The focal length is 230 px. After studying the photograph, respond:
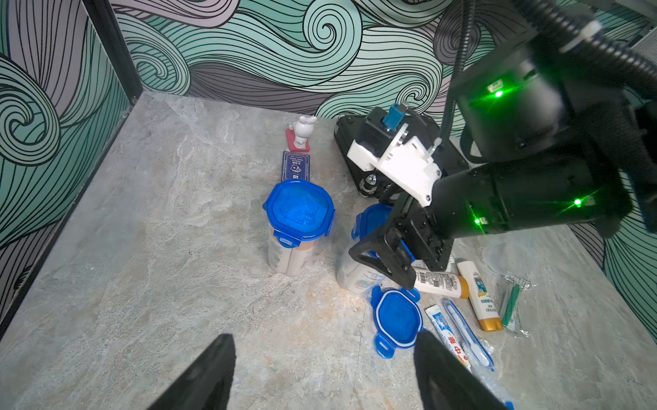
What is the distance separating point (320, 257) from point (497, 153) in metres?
0.30

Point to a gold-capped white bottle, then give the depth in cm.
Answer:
(479, 301), 42.0 cm

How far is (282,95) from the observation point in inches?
23.51

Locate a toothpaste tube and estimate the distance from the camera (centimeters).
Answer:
[446, 330], 38.5 centimeters

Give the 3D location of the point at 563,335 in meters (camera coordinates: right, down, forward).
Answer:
(0.459, 0.225, 0.438)

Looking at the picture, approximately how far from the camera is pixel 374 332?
14.24 inches

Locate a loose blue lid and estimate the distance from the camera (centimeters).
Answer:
(396,319), 37.6 centimeters

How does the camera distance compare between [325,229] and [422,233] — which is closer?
[422,233]

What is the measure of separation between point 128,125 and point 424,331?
0.62 metres

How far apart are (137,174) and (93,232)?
115mm

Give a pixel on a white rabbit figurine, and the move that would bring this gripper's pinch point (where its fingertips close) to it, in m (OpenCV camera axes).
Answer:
(302,135), offset (-0.048, -0.209, 0.427)

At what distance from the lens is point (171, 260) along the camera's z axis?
357 mm

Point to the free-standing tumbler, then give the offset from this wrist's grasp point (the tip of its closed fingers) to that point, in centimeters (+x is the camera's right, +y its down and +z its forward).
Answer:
(298, 213), offset (-3.0, -4.6, 18.7)

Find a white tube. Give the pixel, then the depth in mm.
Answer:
(437, 282), 419 mm

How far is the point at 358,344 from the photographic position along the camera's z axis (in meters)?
0.35

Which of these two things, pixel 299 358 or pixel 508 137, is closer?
pixel 508 137

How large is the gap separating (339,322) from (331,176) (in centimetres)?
28.2

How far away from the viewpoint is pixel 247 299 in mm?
350

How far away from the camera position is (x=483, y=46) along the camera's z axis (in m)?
0.55

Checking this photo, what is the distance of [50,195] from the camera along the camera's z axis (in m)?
0.35

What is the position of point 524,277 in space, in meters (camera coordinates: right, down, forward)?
(0.428, 0.135, 0.488)

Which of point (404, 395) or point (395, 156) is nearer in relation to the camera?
point (395, 156)

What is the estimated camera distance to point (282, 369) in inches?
12.33
